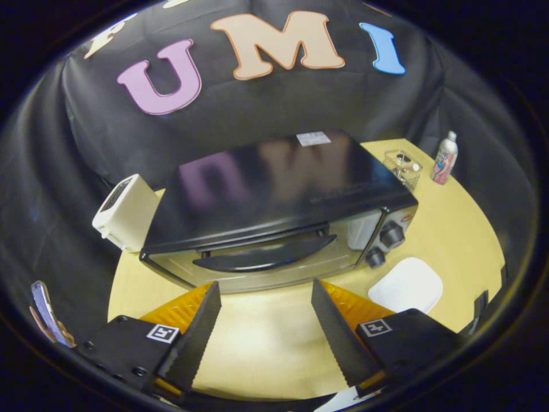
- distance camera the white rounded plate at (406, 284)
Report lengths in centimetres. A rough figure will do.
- 25 cm
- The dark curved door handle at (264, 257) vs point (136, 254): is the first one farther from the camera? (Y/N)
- N
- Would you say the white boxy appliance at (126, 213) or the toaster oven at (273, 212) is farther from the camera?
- the white boxy appliance
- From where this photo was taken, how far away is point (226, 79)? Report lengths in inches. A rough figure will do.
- 17 in
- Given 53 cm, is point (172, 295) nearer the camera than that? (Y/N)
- Y
